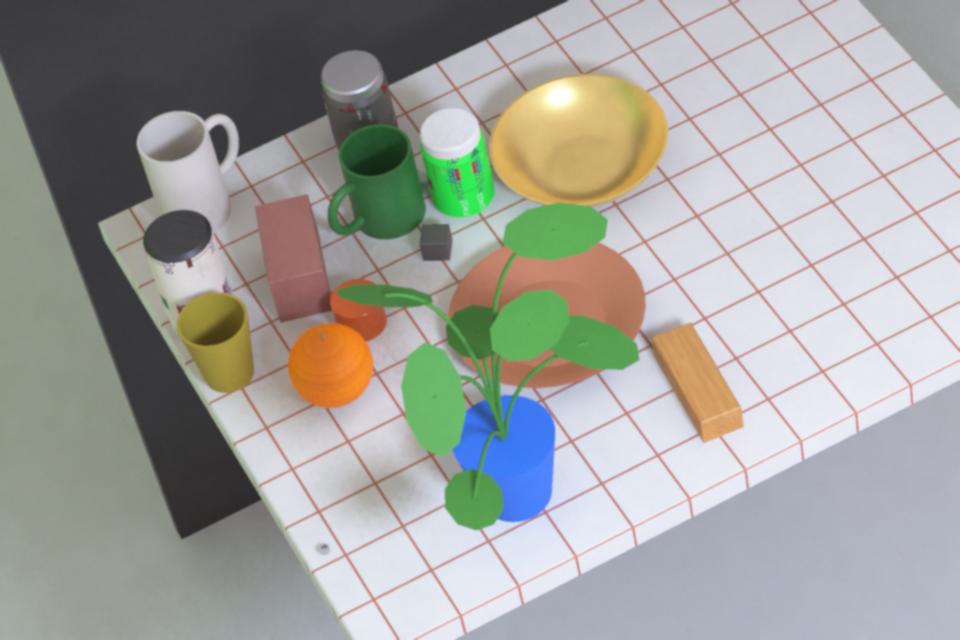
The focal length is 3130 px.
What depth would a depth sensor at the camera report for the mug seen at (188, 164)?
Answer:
3.0 metres
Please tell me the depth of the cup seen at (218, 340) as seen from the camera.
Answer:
3.0 metres
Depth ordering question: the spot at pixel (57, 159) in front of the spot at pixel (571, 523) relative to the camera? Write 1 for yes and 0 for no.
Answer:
0
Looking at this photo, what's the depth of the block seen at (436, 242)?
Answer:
3.0 metres
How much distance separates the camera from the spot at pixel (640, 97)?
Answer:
3.1 metres
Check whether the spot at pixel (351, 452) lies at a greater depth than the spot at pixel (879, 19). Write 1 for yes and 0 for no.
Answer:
0
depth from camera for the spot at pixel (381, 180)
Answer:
3.0 metres
